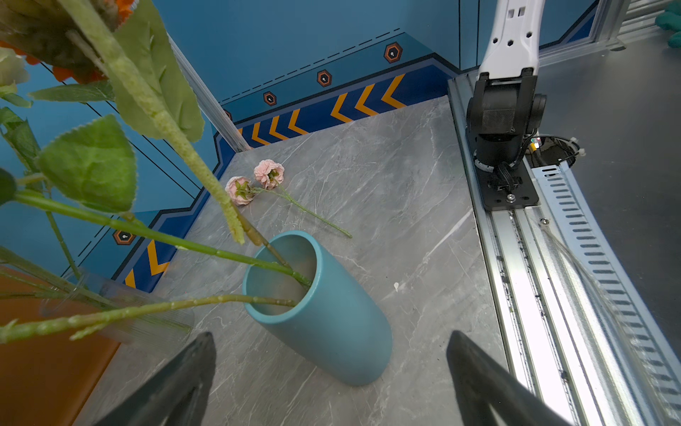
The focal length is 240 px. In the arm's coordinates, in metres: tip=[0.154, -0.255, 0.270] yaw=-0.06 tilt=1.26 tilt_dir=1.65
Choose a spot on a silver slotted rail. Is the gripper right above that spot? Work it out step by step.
Silver slotted rail: at (607, 295)
Going straight down, the gripper lands at: (418, 414)
Gap right in the picture: about 0.229 m
Gap up in the picture: about 0.089 m
Picture right, in the arm's axes = (cos(yaw), sin(yaw)) = (cos(-0.06), sin(-0.06)) = (0.998, -0.060)
Picture up, in the arm's axes = (-sin(yaw), cos(yaw)) = (0.060, 0.998)
Move = gap right * picture right + gap up * picture up = 0.229 * (0.998, -0.060) + 0.089 * (0.060, 0.998) = (0.234, 0.075) m
Goal = tip + move = (0.154, -0.255) + (0.234, 0.075) = (0.388, -0.180) m
Distance to move = sqrt(0.234^2 + 0.075^2) = 0.246 m
Lined up (within 0.02 m)? 0.246 >= 0.02, so no
